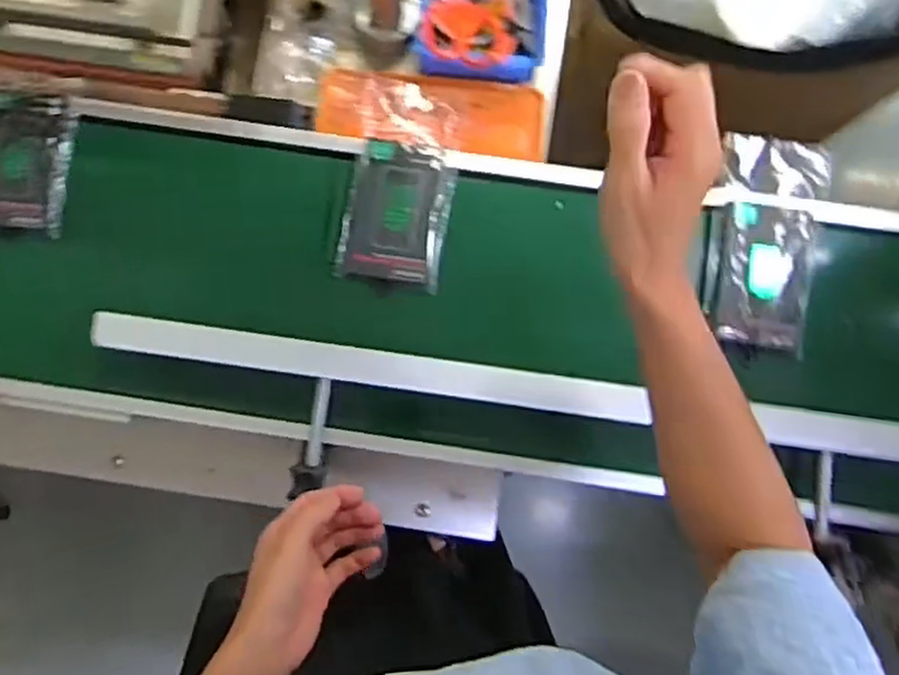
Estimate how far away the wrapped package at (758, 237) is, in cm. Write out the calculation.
Edges: (786, 140), (748, 353)
Real span ~ 20.7 cm
Apparent span = sqrt((786 - 748)**2 + (353 - 140)**2) = 216 px
Focal length ~ 760 px
Depth = focal length * real span / apparent span = 760 * 20.7 / 216 = 72.8 cm
